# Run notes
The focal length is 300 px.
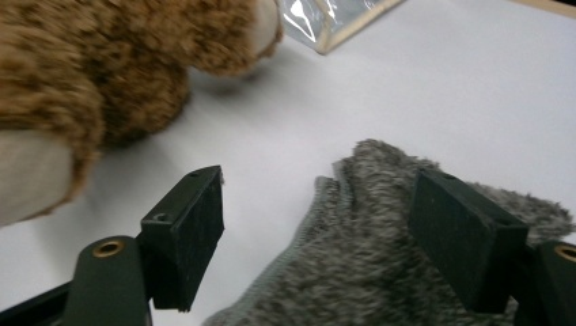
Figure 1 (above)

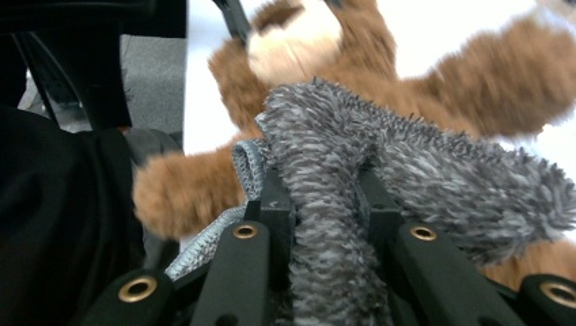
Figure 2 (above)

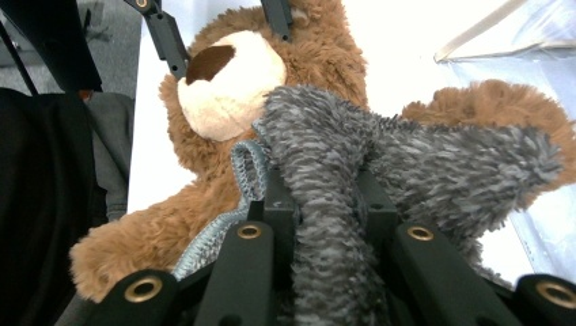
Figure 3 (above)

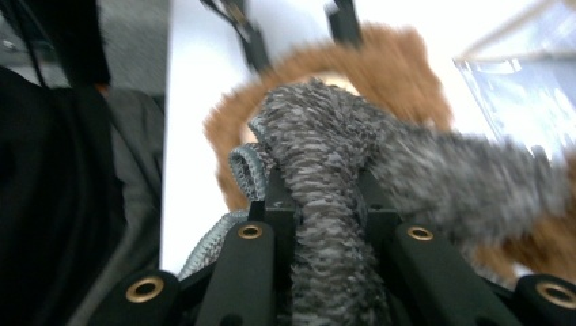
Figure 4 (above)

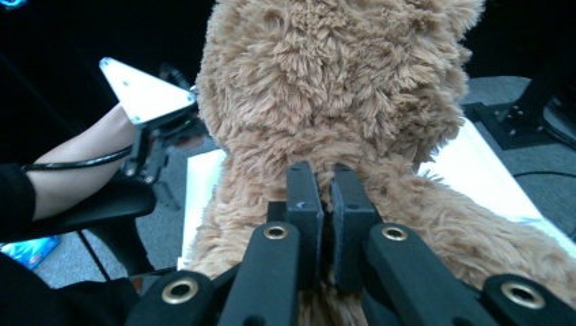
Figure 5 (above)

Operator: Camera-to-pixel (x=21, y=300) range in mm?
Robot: 375 mm
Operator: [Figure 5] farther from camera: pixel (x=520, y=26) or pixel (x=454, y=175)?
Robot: pixel (x=520, y=26)
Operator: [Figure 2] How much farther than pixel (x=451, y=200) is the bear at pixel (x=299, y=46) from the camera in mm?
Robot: 88 mm
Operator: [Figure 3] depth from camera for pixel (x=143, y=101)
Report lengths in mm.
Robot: 260 mm
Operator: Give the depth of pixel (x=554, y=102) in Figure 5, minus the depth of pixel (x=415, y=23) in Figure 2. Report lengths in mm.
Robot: 1091 mm
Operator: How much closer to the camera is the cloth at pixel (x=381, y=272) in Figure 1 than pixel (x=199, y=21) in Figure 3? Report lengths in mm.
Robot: 177 mm
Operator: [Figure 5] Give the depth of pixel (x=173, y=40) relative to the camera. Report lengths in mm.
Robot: 1047 mm
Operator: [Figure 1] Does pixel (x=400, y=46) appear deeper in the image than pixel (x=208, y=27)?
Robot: yes
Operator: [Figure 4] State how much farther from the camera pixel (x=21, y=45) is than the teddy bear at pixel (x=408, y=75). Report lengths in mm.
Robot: 964 mm
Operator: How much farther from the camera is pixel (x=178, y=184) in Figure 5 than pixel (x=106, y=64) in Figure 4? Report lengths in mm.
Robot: 944 mm
